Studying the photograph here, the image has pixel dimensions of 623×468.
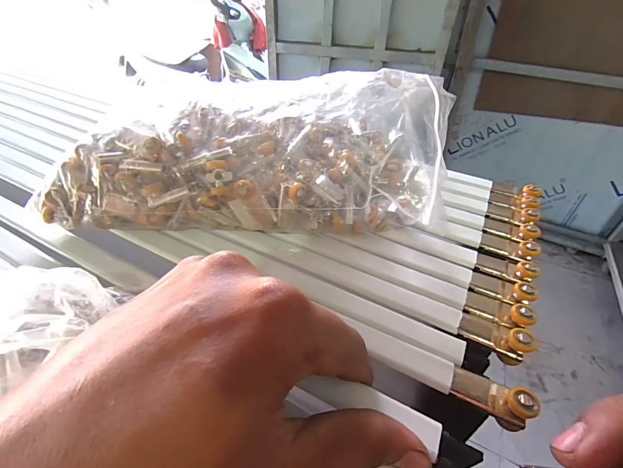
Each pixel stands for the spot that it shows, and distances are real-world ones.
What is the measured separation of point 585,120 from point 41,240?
179.5 cm

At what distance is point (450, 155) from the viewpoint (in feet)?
5.80

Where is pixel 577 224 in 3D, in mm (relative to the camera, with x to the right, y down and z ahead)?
(1332, -49, 1620)

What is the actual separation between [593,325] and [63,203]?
1811mm

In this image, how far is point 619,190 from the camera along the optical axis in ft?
4.70

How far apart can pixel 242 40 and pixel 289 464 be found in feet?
6.41

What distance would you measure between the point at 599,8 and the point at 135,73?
2208mm

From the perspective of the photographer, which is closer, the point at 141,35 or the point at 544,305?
the point at 544,305

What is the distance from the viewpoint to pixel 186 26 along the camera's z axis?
197.0 centimetres

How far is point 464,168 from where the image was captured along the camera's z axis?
177.6 centimetres

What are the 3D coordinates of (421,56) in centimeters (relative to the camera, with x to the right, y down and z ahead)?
(42.1, -67.8, 123.5)

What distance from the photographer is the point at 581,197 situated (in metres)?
1.54

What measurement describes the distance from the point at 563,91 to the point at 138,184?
65.53 inches

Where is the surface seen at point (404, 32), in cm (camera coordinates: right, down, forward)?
(33.7, -73.0, 117.3)

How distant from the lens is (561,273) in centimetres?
154.8

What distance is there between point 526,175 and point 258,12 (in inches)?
61.17

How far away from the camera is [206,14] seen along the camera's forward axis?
2003mm

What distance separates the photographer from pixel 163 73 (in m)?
2.00

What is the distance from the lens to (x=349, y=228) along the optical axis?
0.22 metres

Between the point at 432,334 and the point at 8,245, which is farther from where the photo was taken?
the point at 8,245

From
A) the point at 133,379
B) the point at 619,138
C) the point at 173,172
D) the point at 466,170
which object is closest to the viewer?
the point at 133,379

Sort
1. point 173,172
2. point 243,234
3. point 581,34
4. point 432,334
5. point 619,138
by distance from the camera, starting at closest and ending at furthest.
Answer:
point 432,334, point 173,172, point 243,234, point 581,34, point 619,138

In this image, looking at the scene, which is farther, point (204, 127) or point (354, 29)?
point (354, 29)
